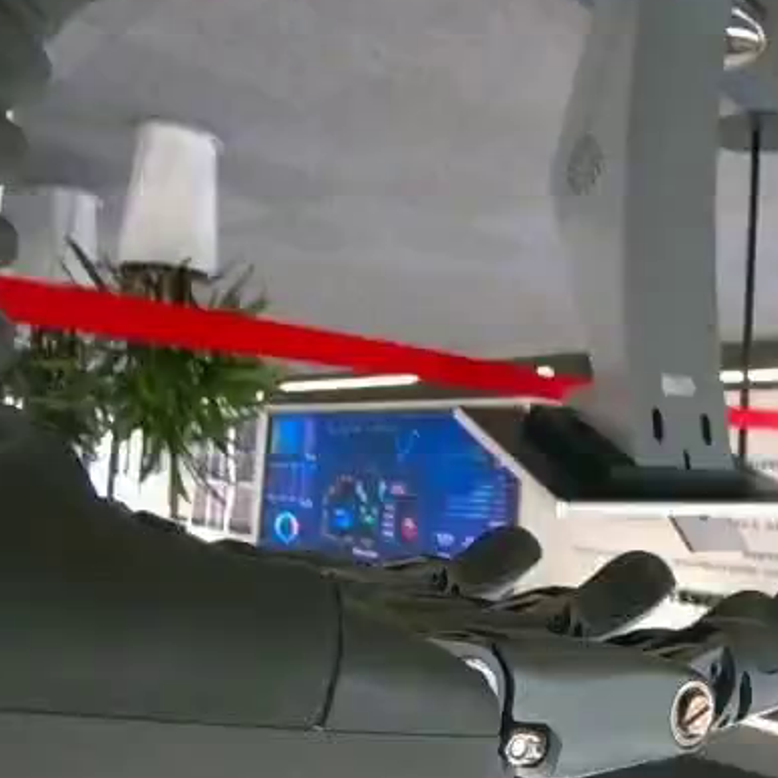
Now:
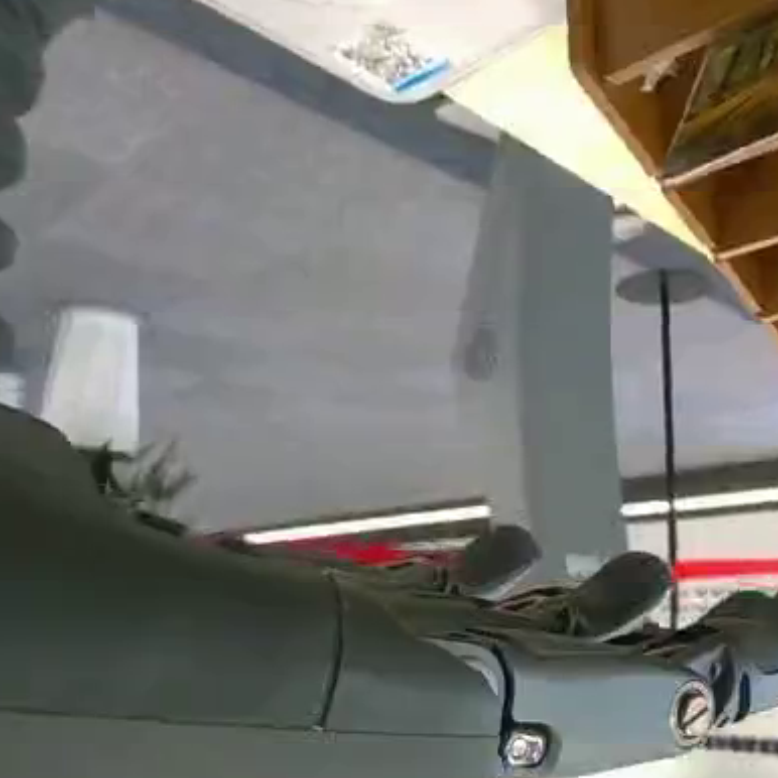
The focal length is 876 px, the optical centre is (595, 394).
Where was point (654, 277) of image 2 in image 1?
[746, 120]
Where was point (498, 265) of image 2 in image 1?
[609, 72]
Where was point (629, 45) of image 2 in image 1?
out of view
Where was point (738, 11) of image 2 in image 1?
out of view
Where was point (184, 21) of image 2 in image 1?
out of view
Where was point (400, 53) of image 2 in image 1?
out of view
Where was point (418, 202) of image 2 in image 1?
[513, 18]
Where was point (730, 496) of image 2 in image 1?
out of view
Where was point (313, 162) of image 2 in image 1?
out of view
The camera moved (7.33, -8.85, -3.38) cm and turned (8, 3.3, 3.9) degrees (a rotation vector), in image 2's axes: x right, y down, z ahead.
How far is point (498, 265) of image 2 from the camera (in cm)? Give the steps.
Same point in image 1: (609, 72)
Lens distortion: small
With the camera's turn undone = (609, 72) rotated by (-8, -3.3, -3.9) degrees = (542, 206)
Disparity in y = 206 - 265 = -59 px
Pixels from centre = 206 - 394 = -188 px
Depth = (focal length * move down - pixels from centre * move ahead) / disparity = (876 * (-8.85) - (-188) * (-3.38)) / (-59) = (-7752.6 - 635.44) / (-59) = -8388.04 / (-59) = 142.2 cm
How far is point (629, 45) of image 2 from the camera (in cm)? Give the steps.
Same point in image 1: out of view, so can't triangulate
Depth ≈ 17.9 cm
